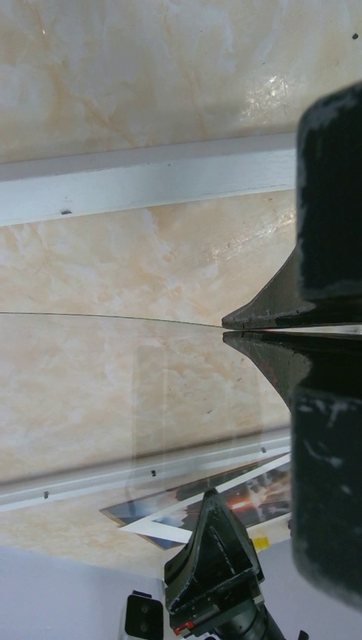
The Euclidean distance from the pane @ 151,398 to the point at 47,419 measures 9.9cm.
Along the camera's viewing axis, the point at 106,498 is 44.7cm out.
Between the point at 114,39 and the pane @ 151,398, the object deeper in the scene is the pane @ 151,398.
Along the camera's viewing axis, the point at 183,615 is 31.4cm out.
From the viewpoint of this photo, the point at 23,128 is 15.0cm away.
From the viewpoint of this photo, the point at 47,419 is 30.4cm away.
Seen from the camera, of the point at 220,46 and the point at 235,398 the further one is the point at 235,398.
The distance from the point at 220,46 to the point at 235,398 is 28.4cm.
